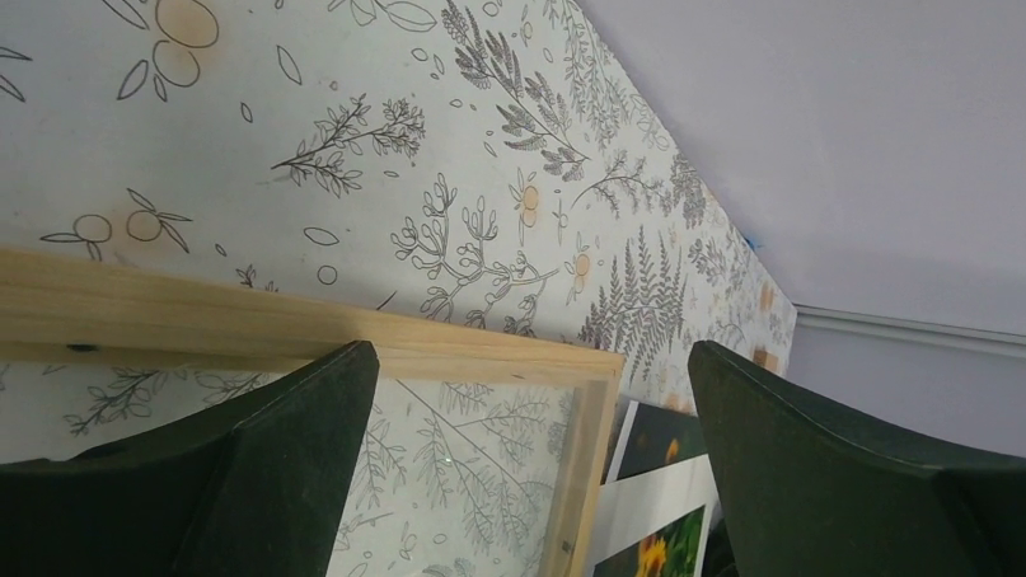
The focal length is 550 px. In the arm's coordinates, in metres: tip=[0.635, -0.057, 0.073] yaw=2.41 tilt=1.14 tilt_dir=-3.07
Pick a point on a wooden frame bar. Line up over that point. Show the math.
Wooden frame bar: at (88, 313)
Going straight down, the gripper lands at: (423, 325)
Offset right in the image ~ -0.084 m
Offset up in the image ~ 0.020 m
Image right, in the arm's axes = (cos(yaw), sin(yaw)) = (cos(2.41), sin(2.41)) = (-0.744, 0.668)
Image up, in the arm's axes = (-sin(yaw), cos(yaw)) = (-0.668, -0.744)
Move = offset right * image right + offset up * image up = -0.084 * (-0.744, 0.668) + 0.020 * (-0.668, -0.744) = (0.049, -0.071) m
New position = tip + move = (0.635, -0.057) + (0.049, -0.071) = (0.684, -0.128) m
Distance to move = sqrt(0.049**2 + (-0.071)**2) = 0.086 m
Lined up before the move (within 0.02 m)? 0.086 >= 0.02, so no
